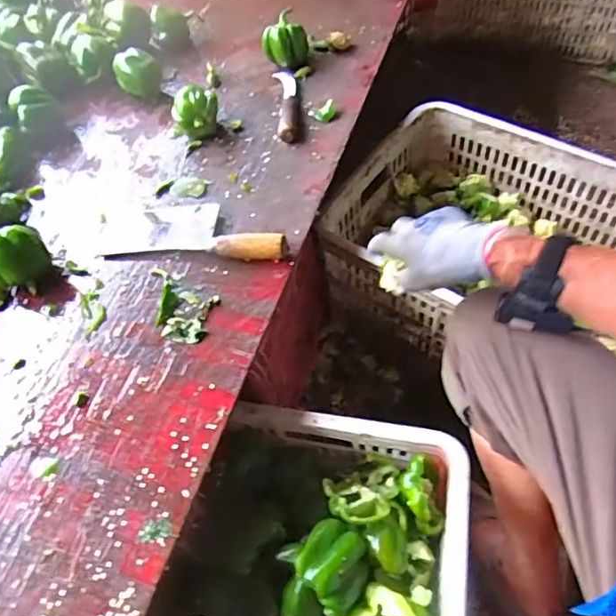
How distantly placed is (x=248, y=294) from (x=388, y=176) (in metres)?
0.402

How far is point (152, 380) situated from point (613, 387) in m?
0.469

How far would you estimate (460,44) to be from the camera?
1.289 metres

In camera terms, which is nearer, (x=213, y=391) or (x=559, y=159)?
(x=213, y=391)

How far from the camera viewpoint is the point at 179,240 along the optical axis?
2.294 feet

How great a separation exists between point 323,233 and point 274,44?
1.101 ft

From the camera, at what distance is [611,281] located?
1.447 feet

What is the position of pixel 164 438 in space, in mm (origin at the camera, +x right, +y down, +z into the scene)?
(-150, 136, 562)

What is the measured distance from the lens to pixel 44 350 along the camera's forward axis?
63.7 cm

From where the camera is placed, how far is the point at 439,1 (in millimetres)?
1308

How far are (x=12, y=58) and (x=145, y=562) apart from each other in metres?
0.806

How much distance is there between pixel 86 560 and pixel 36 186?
0.542m

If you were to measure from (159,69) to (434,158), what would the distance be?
49.0 cm

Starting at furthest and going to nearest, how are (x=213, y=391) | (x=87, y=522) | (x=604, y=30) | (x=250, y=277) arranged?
(x=604, y=30), (x=250, y=277), (x=213, y=391), (x=87, y=522)

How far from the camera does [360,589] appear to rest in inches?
21.60

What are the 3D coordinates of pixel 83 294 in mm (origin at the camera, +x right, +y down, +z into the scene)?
(-280, -16, 678)

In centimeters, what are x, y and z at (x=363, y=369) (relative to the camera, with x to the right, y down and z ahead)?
(10.0, 11.1, 96.6)

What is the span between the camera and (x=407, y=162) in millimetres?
919

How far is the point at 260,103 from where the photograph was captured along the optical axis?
2.792ft

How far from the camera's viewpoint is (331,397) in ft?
3.191

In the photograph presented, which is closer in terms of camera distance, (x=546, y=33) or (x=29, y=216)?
(x=29, y=216)

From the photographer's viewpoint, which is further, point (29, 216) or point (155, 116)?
point (155, 116)

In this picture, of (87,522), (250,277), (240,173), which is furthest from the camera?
(240,173)
